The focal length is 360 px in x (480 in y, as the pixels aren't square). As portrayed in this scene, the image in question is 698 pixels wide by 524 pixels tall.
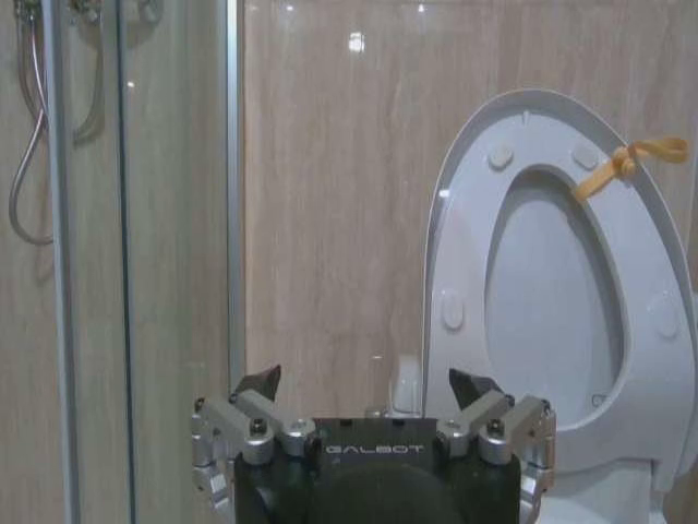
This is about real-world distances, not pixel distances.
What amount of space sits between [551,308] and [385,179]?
14.95 inches

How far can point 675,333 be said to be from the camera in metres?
0.440

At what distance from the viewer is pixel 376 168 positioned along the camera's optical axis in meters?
0.773

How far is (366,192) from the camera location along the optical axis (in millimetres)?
773

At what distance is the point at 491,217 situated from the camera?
1.748 feet

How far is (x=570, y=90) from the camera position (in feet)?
2.471

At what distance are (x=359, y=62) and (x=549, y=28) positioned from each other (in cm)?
41.2

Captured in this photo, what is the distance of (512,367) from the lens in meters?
0.544

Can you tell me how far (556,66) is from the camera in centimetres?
75.3

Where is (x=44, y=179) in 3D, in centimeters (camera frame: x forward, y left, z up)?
(80.0, 70.0, 15.2)

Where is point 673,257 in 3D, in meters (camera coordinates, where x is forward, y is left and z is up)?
(0.471, -0.436, 0.011)

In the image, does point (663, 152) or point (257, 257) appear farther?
point (257, 257)

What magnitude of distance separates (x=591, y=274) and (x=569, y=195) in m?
0.096

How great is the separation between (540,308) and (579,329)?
5.9cm

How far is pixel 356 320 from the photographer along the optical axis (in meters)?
0.769

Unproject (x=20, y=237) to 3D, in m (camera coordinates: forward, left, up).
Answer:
(0.815, 0.767, 0.054)

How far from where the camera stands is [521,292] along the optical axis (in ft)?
1.810

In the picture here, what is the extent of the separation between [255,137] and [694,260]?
954mm

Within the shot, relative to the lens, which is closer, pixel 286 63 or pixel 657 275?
pixel 657 275

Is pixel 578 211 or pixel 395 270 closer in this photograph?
pixel 578 211

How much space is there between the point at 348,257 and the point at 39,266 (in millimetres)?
718
